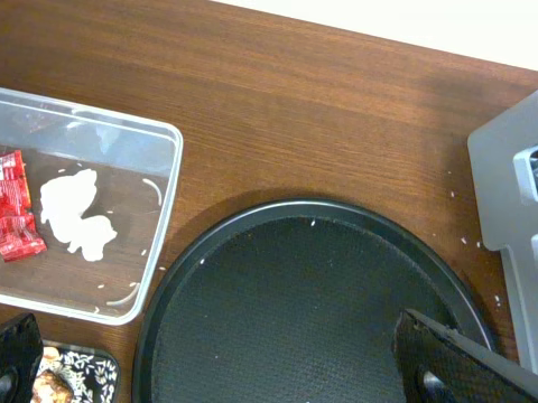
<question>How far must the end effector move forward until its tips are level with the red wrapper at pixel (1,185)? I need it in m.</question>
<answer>Looks like 0.288 metres.</answer>
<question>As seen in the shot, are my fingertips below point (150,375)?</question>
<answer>No.</answer>
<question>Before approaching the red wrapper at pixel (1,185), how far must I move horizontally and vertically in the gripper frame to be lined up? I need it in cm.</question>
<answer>It's 23.7 centimetres to the left and 8.4 centimetres down in the gripper's frame.</answer>
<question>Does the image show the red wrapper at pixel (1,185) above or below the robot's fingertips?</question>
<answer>In the image, the red wrapper at pixel (1,185) is above the robot's fingertips.</answer>
